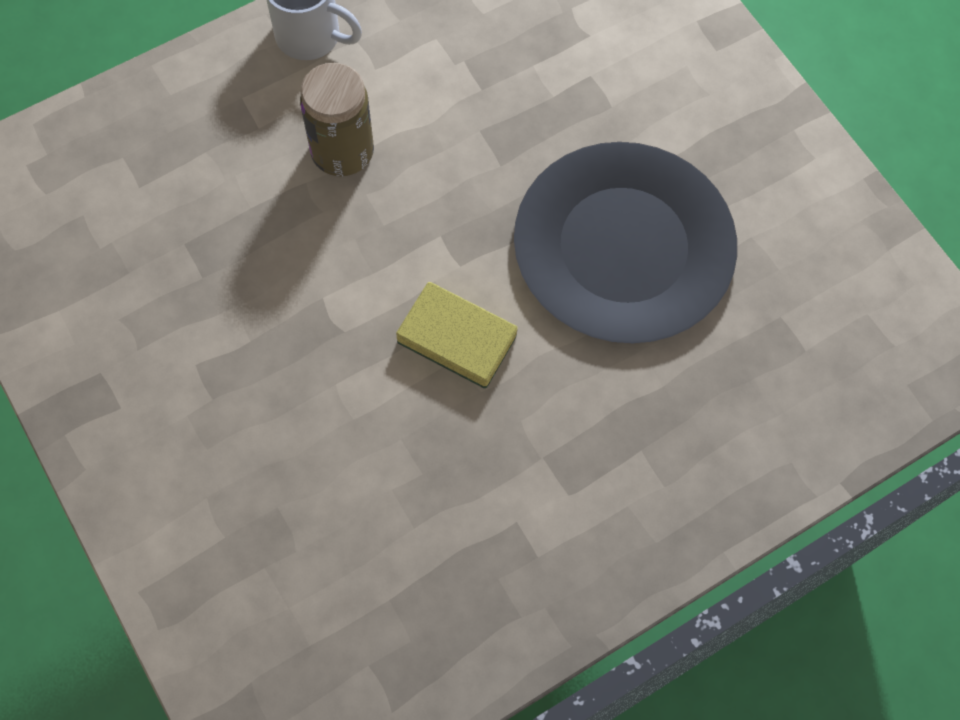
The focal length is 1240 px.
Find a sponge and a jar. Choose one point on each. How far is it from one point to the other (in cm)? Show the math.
Sponge: pixel (456, 334), depth ≈ 123.6 cm
Jar: pixel (337, 119), depth ≈ 122.0 cm
Difference in the image plane ≈ 24.1 cm
Depth difference = 123.6 − 122.0 = 1.6 cm
Straight-line distance = √(difference in the image plane² + depth difference²) = √(24.1² + 1.6²) = 24.2 cm
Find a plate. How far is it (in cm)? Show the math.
Position in the image: (625, 242)
Edge pixels: (514, 242), (736, 242)
Apparent span = 736 − 514 = 222 px
True span ≈ 23.0 cm
Depth = focal length × true span / apparent span = 1240 × 23.0 / 222 = 128.5 cm
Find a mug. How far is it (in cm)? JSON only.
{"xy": [310, 27], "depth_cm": 132.4}
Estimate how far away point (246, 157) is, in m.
1.331
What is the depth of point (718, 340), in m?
1.265
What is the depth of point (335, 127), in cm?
123.0
